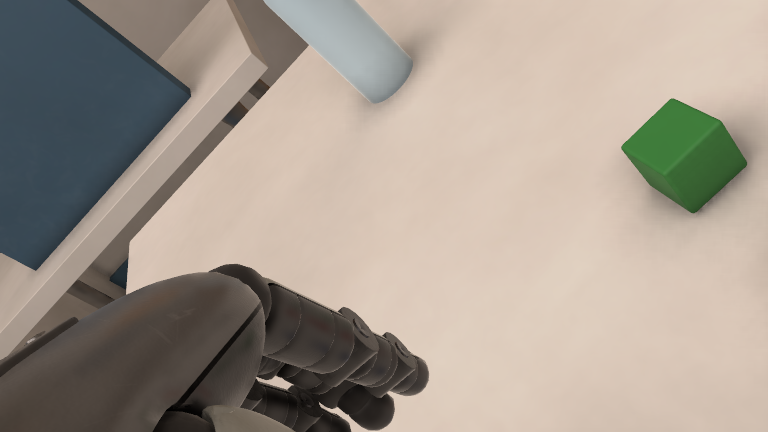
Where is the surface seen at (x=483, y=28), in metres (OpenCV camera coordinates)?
(0.083, -0.157, 0.547)

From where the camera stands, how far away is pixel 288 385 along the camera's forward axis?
17.85 inches

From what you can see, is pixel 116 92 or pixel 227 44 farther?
pixel 227 44

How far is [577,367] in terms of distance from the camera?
1.002 feet

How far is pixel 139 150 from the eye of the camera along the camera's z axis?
3.957ft

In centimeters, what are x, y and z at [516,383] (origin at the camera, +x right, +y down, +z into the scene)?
(6.6, 8.3, 32.4)

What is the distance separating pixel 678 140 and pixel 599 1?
7.83 inches

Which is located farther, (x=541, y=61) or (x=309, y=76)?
(x=309, y=76)

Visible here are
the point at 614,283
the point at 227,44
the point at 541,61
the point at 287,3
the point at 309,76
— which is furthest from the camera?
the point at 227,44

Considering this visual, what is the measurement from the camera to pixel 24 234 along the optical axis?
1.216 metres

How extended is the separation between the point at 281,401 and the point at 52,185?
46.40 inches

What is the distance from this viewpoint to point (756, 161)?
0.302 metres

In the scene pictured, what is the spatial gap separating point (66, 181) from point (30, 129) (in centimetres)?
11.1

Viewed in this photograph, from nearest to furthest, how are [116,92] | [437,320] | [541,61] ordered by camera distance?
[437,320], [541,61], [116,92]

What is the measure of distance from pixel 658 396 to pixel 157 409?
0.815 ft

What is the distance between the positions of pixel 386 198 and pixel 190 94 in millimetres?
808

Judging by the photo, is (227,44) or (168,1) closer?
(227,44)

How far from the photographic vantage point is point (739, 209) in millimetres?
294

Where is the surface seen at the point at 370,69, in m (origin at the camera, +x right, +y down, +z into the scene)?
(-0.012, -0.129, 0.575)

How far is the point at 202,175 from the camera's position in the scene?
0.832 m

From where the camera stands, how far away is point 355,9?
0.556 meters

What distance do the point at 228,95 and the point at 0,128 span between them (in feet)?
1.308

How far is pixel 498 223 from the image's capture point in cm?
39.9
